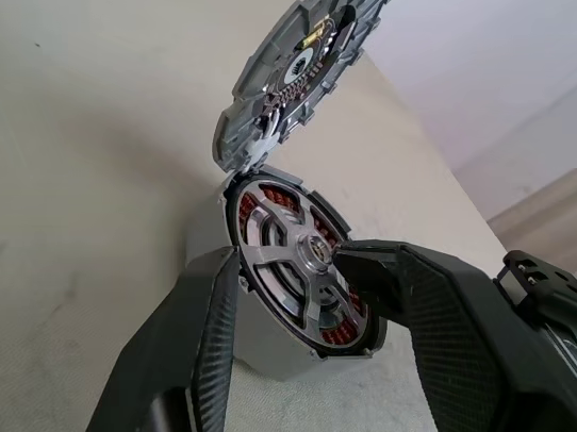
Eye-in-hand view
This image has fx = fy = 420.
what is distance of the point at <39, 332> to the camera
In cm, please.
about 11.0 centimeters

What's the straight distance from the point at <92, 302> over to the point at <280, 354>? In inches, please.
about 2.6 inches

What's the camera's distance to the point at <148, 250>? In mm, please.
about 153 millimeters

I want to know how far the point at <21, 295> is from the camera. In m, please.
about 0.112 meters

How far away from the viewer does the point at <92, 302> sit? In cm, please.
about 12.5 centimeters

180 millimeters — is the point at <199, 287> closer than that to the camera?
yes

